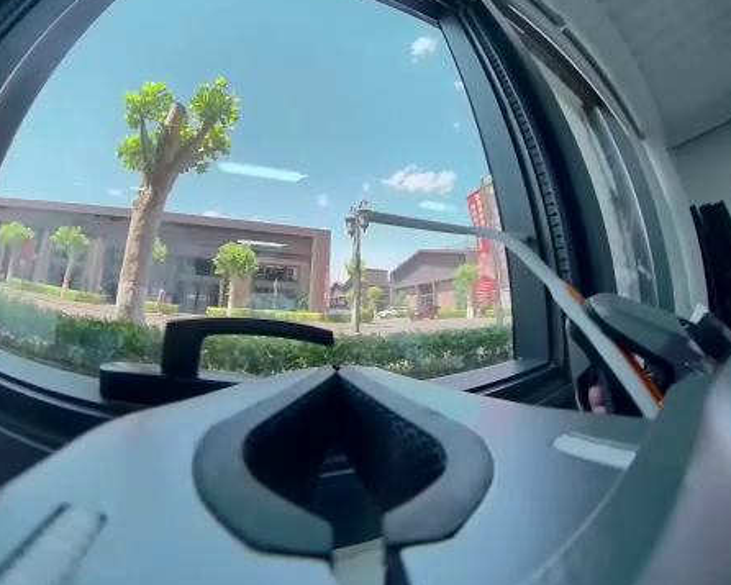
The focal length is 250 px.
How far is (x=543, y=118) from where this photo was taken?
0.906ft

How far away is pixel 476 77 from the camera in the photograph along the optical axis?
32.6 centimetres

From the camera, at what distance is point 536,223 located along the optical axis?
0.29 m

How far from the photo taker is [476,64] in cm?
32.0

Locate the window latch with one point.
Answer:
(182, 348)

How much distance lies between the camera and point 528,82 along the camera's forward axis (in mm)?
280

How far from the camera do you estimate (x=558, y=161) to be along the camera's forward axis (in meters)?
0.27

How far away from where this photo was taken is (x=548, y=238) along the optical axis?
27.9 cm

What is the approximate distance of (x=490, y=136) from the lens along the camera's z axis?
1.063ft
